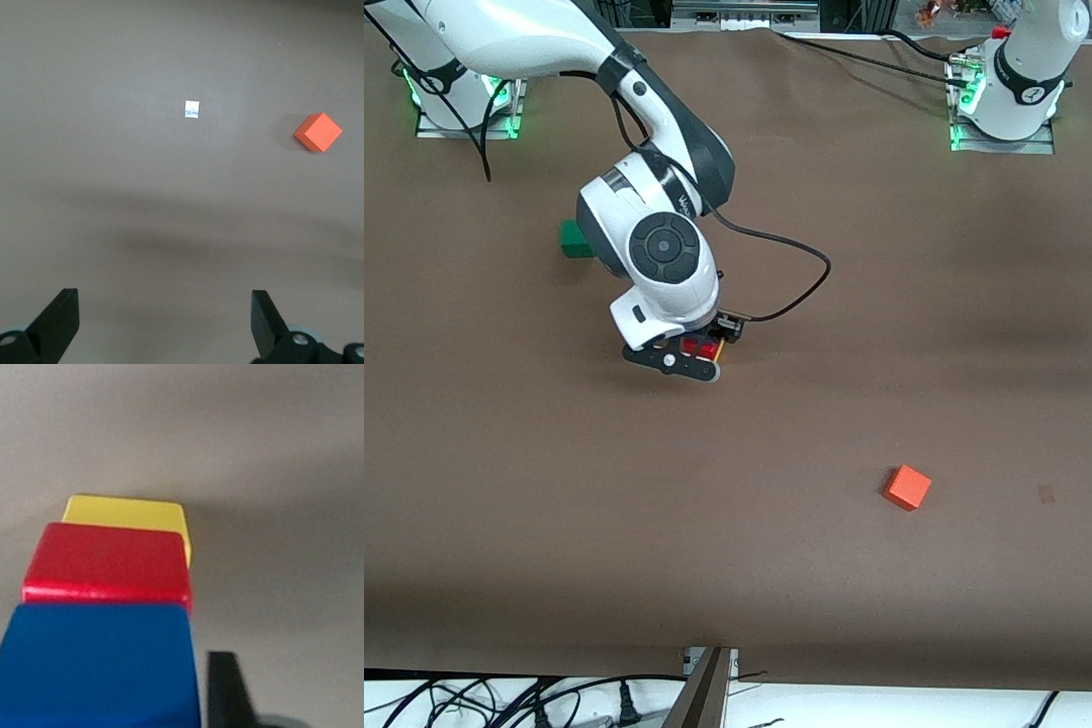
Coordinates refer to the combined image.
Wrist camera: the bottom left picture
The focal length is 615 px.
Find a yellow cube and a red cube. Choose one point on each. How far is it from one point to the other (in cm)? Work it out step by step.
Yellow cube: pixel (125, 511), depth ≈ 24.1 cm
Red cube: pixel (108, 568), depth ≈ 18.0 cm
Gap in the image plane ≈ 1.2 cm
Depth gap = 24.1 − 18.0 = 6.1 cm
Distance = √(gap in the image plane² + depth gap²) = √(1.2² + 6.1²) = 6.2 cm
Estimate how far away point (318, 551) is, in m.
0.275
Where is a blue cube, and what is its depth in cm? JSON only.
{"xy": [92, 714], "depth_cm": 12.6}
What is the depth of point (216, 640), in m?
0.286
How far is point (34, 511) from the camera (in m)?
0.269
